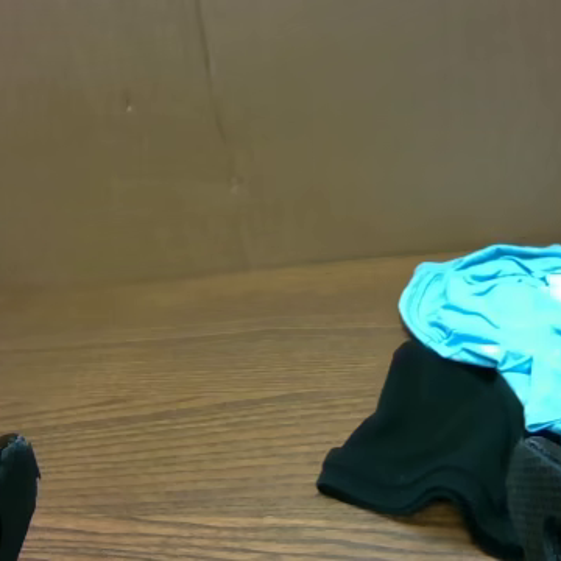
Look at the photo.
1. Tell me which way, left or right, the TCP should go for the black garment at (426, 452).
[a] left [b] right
[b] right
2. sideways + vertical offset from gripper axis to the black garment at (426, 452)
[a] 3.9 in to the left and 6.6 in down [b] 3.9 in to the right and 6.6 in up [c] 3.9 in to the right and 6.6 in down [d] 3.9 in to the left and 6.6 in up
[c] 3.9 in to the right and 6.6 in down
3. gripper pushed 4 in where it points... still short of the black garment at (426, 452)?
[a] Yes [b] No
[a] Yes
